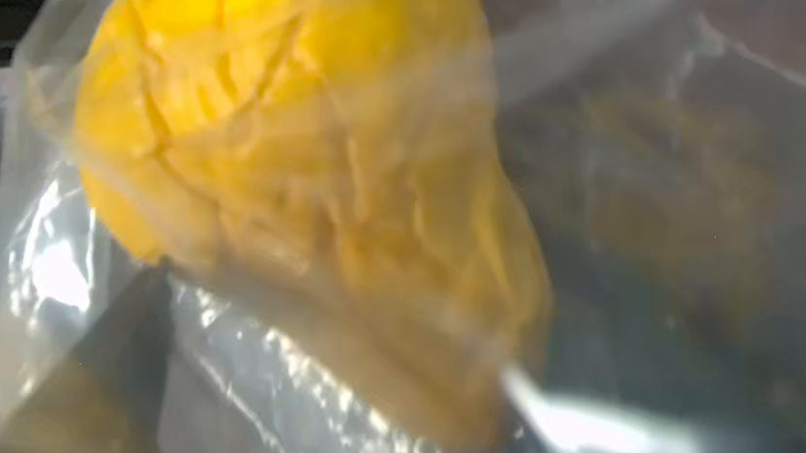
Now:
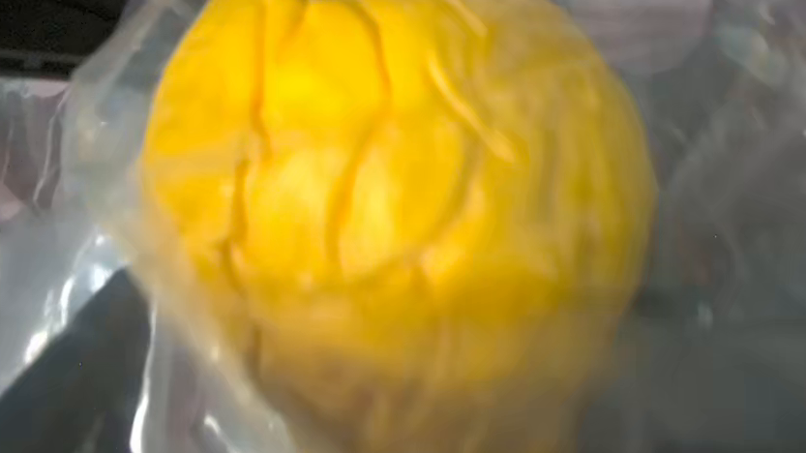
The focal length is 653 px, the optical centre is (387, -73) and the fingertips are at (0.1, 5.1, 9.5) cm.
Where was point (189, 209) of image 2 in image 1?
[120, 132]
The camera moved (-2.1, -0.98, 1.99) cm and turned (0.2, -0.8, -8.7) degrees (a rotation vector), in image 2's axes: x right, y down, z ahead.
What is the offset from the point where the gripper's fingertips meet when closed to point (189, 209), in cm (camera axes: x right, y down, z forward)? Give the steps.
Same point in image 1: (120, 132)
Lens distortion: small
Without the rotation = (120, 132) rotated by (-0.2, 0.8, 8.7) degrees = (102, 91)
Shift in y = 91 - 209 = -118 px
Pixels from centre = 91 - (-73) = 164 px
Depth = (focal length * move down - pixels from centre * move ahead) / shift = (653 * (-0.98) - 164 * 1.99) / (-118) = (-639.94 - 326.36) / (-118) = -966.3 / (-118) = 8.2 cm
Right of the camera: about -2.5 cm
Down from the camera: about 3.3 cm
Offset = (right, down, depth) - fingertips = (-2.5, 3.3, 8.2) - (0.1, 5.1, 9.5) = (-2.6, -1.8, -1.3) cm
Would the fingertips close on that exact spot? no
